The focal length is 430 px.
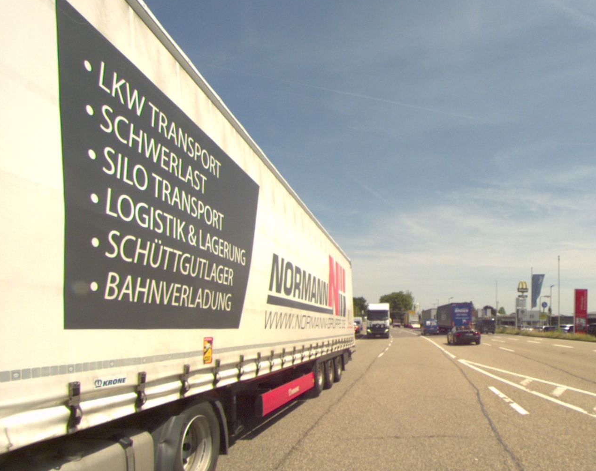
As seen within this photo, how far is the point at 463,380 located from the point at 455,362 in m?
5.03

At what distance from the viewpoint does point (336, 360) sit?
11395mm

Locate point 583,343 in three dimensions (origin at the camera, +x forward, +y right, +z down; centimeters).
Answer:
(2131, 1651, 590)

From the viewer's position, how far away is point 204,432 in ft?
14.1

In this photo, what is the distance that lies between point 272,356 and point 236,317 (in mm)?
1365

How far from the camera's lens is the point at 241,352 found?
5.06 metres

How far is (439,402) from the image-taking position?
809 cm

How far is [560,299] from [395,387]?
32944 mm

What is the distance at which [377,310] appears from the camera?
45.5 metres

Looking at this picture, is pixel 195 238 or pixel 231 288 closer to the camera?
pixel 195 238

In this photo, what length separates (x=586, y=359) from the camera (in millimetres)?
13533

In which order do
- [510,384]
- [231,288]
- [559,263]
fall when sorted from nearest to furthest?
[231,288] < [510,384] < [559,263]

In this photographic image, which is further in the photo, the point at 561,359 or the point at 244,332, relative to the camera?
the point at 561,359

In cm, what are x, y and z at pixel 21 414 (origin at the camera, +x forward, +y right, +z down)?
(251, -136, 93)

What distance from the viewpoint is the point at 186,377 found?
13.4ft

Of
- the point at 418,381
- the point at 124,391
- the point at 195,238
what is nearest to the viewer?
the point at 124,391

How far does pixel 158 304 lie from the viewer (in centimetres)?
364

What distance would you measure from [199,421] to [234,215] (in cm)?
228

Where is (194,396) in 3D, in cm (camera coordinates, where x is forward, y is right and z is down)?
(408, -92, 146)

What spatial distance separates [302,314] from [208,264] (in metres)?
3.54

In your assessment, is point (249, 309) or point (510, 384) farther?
point (510, 384)

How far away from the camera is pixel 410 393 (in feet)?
29.8

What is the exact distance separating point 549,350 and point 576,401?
13378 mm
